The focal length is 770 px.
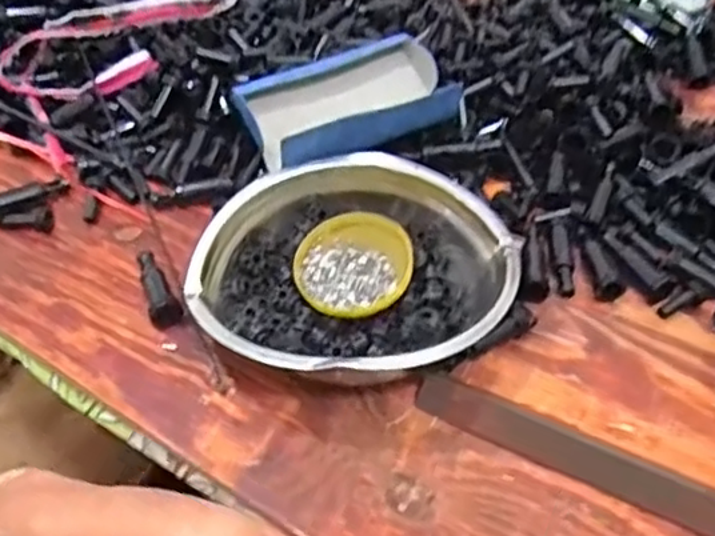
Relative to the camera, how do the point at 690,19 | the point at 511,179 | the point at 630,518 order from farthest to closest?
the point at 690,19 → the point at 511,179 → the point at 630,518

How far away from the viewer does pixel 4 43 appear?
2.356ft

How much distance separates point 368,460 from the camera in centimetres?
49.1

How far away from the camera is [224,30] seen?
719mm

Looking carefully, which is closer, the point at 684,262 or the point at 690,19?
the point at 684,262

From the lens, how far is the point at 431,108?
0.630 m

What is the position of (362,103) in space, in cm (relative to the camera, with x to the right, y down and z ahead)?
(0.4, -14.0, 65.0)

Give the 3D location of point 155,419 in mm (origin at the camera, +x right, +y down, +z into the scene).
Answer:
(-135, 101, 510)

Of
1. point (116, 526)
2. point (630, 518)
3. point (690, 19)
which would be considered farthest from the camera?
point (690, 19)

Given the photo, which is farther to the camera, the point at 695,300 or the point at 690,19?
the point at 690,19

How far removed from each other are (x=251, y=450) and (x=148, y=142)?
314 mm

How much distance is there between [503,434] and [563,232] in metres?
0.186

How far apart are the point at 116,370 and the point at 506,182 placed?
34.7cm

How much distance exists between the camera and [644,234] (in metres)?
0.606

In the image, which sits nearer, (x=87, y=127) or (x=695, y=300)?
(x=695, y=300)

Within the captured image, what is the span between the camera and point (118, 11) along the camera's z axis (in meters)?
0.722

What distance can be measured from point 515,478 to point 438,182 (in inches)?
8.72

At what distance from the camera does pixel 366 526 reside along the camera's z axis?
1.519ft

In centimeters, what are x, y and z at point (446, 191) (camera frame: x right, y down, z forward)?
(6.6, -5.7, 57.1)

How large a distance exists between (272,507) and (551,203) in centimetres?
33.4

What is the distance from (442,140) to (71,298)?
1.078ft

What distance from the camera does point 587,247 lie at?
23.76 inches

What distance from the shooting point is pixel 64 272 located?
23.37 inches
